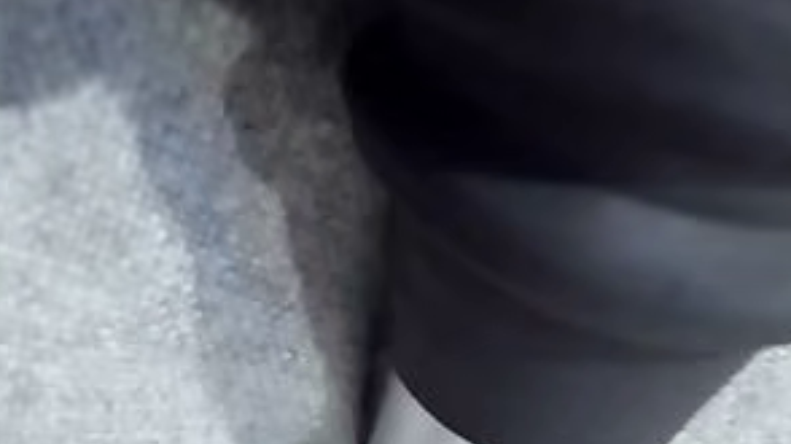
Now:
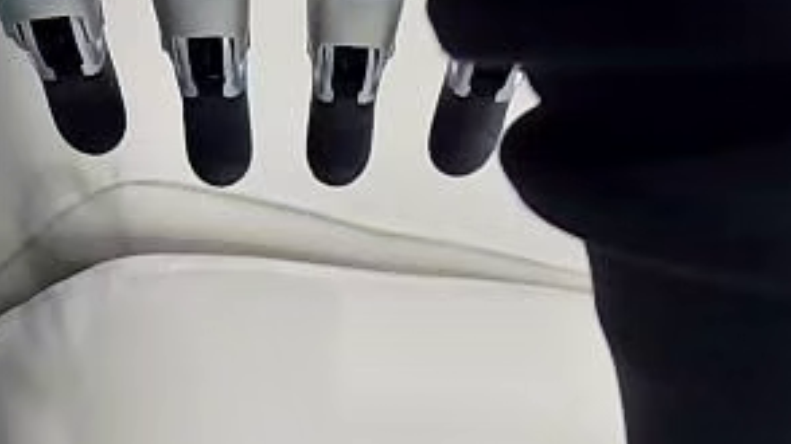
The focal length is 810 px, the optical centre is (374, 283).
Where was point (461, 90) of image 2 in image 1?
moved
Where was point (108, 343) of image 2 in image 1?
out of view
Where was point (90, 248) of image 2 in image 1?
out of view
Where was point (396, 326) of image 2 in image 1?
out of view
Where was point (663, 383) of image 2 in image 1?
on the gripper
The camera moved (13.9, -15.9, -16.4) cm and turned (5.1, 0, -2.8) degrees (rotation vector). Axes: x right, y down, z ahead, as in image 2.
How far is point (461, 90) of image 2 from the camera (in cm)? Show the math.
Match in image 1: it moved, so can't triangulate
Depth by eye ≈ 14.3 cm
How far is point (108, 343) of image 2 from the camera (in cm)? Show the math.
Match in image 1: out of view, so can't triangulate
Depth by eye ≈ 26.7 cm
